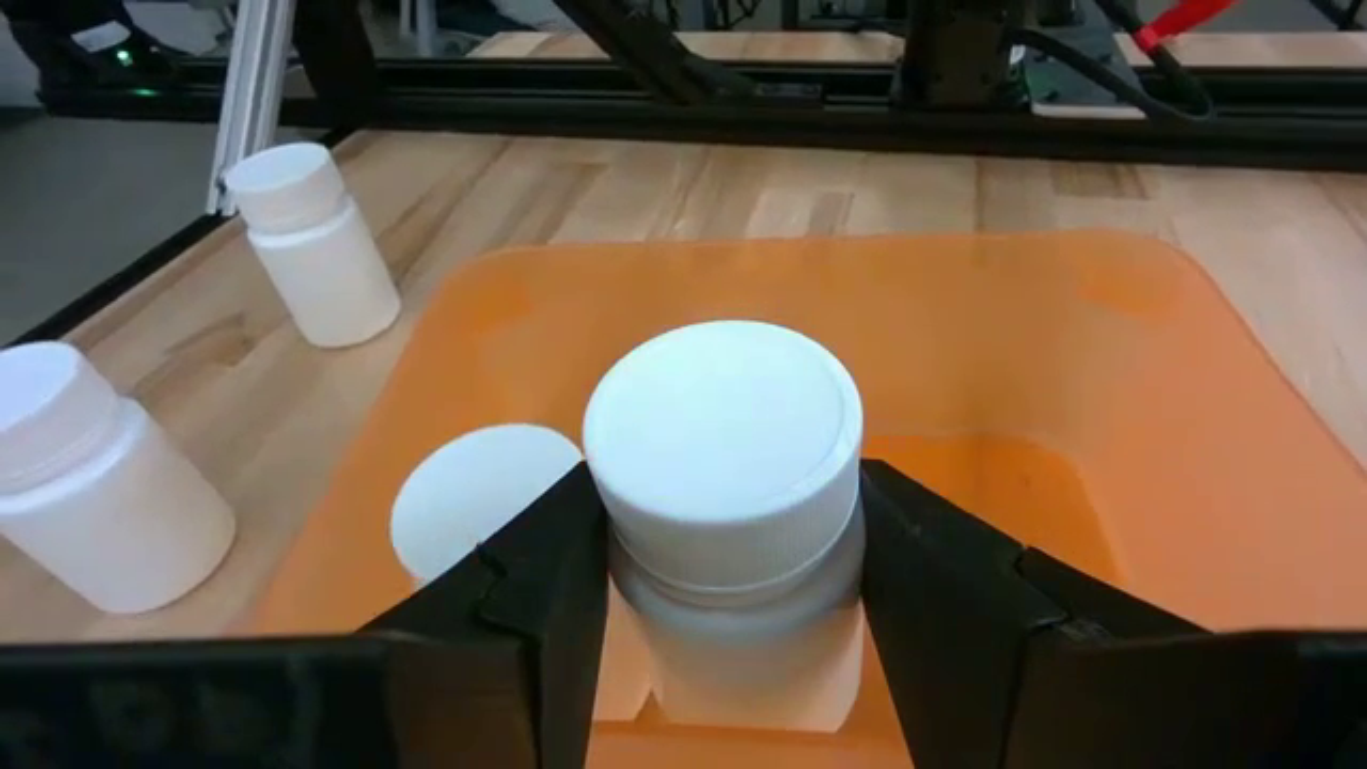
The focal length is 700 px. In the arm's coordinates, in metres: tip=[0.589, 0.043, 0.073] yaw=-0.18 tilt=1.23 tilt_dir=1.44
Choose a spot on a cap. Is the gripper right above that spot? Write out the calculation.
Cap: at (727, 588)
Where the gripper would land: (744, 498)
Error right in the picture ≈ -0.003 m
Error up in the picture ≈ -0.015 m
Picture right, in the arm's axes = (cos(yaw), sin(yaw)) = (cos(-0.18), sin(-0.18)) = (0.984, -0.179)
Picture up, in the arm's axes = (-sin(yaw), cos(yaw)) = (0.179, 0.984)
Move = error right × picture right + error up × picture up = -0.003 × (0.984, -0.179) + (-0.015) × (0.179, 0.984) = (-0.006, -0.014) m
Target = tip + move = (0.589, 0.043) + (-0.006, -0.014) = (0.583, 0.029) m
Length of the move = √((-0.006)² + (-0.014)²) = 0.015 m
Lined up (within 0.02 m)? 0.015 < 0.02, so yes
